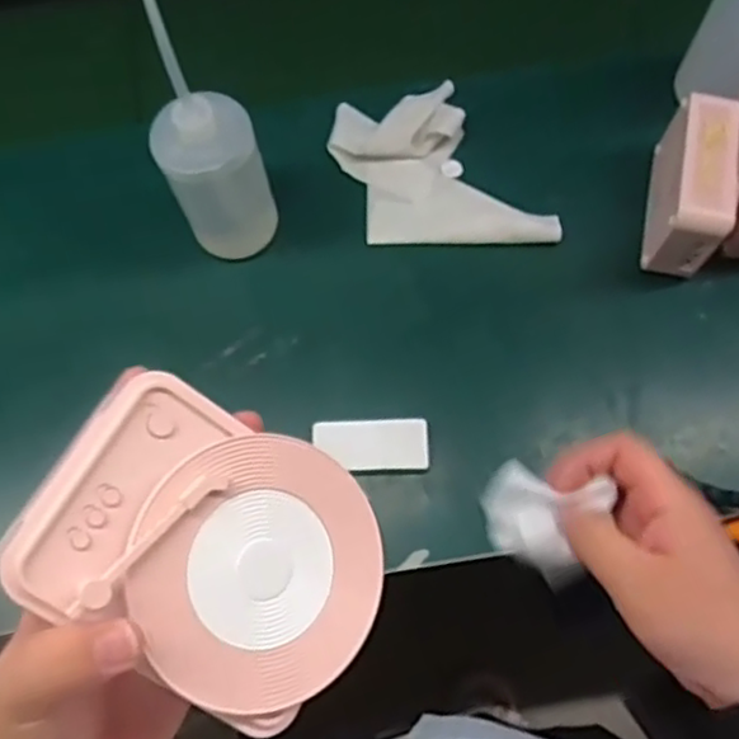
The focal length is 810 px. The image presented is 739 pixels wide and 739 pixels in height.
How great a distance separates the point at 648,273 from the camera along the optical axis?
0.68 m

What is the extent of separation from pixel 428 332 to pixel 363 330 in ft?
0.18

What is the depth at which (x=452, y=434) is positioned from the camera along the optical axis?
2.187 ft

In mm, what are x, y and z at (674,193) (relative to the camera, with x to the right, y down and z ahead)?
(239, -138, 625)

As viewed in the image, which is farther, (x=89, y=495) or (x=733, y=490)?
(x=733, y=490)

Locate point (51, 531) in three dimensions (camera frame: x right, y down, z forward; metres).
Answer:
(-0.112, 0.057, 0.288)

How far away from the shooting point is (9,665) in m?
0.29

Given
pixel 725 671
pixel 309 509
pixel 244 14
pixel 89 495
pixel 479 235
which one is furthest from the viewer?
pixel 244 14

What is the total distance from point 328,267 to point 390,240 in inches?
2.33

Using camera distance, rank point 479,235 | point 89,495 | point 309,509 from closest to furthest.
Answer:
point 89,495 < point 309,509 < point 479,235

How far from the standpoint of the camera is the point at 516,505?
0.44 meters

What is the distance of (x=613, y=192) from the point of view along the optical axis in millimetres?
717

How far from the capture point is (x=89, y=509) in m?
0.29

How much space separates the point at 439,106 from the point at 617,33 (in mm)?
275

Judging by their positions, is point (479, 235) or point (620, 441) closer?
point (620, 441)

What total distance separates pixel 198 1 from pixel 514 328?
0.65 metres

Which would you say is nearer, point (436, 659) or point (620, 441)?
point (620, 441)

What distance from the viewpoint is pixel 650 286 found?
681 millimetres

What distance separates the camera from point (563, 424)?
65.1cm

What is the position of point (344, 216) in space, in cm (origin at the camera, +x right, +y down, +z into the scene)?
(-2.2, -13.6, 71.3)

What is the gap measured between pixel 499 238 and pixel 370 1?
17.96 inches

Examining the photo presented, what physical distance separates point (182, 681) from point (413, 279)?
44.4cm

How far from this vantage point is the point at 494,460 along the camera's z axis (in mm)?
664
